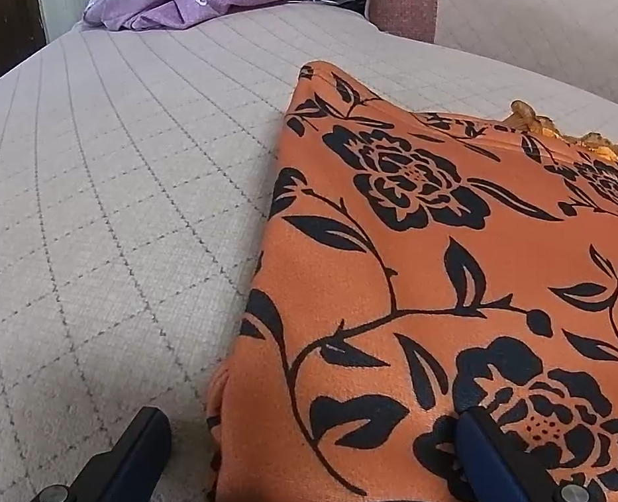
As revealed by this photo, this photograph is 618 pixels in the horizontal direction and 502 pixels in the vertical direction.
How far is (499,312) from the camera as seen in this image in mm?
129

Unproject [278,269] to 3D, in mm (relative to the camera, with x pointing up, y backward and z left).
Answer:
(-5, -123, 9)

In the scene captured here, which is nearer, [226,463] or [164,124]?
[226,463]

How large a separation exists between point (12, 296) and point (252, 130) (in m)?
0.175

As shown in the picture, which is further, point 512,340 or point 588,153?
point 588,153

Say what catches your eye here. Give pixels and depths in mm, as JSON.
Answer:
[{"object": "pale quilted sofa seat", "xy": [46, 244], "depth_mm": 173}]

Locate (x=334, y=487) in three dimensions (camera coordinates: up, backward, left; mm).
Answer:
(-56, -85, -6)

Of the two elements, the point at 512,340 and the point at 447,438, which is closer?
the point at 447,438

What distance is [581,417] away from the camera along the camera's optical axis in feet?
0.328

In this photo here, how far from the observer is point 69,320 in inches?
5.56

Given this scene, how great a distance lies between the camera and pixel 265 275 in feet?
0.398

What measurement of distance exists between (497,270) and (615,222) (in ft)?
0.349

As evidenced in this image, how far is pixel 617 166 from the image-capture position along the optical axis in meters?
0.244

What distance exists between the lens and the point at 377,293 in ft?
0.414

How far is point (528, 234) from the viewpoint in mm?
161

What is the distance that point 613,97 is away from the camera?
49.4 cm

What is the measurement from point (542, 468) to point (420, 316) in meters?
0.062

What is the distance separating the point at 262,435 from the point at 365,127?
163 mm
